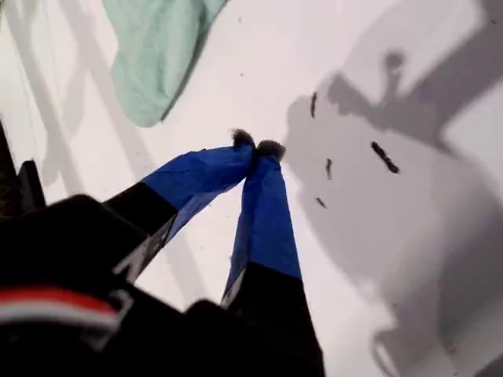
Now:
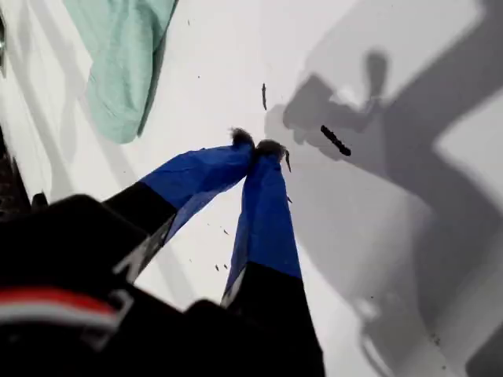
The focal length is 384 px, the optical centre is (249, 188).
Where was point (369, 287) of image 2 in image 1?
[392, 296]
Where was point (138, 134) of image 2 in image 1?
[161, 120]
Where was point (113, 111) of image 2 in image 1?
[142, 94]
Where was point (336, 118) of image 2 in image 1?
[382, 135]
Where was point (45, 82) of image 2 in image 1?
[64, 53]
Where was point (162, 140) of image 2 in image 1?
[189, 130]
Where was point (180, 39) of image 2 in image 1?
[225, 34]
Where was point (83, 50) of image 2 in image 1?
[114, 28]
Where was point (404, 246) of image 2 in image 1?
[433, 263]
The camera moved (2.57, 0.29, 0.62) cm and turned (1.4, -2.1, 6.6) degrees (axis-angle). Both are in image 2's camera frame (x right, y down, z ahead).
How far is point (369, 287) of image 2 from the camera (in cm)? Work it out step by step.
Same point in image 1: (392, 296)
Lens distortion: small
Corrected for the turn = (392, 296) rotated by (-1.4, 2.1, -6.6) degrees = (422, 289)
Disparity in x = 422 - 369 = 53 px
Pixels from centre = 422 - 249 = 173 px
Depth = (focal length · move right - pixels from centre · move ahead) / disparity = (384 · 2.57 - 173 · 0.62) / 53 = (986.88 - 107.26) / 53 = 879.62 / 53 = 16.6 cm
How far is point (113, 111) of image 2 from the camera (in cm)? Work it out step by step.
Same point in image 1: (142, 94)
Lens distortion: small
Corrected for the turn = (142, 94) rotated by (-1.4, 2.1, -6.6) degrees = (148, 117)
Disparity in x = 148 - 113 = 35 px
Pixels from centre = 148 - 249 = -101 px
Depth = (focal length · move right - pixels from centre · move ahead) / disparity = (384 · 2.57 - (-101) · 0.62) / 35 = (986.88 - (-62.62)) / 35 = 1049.5 / 35 = 30.0 cm
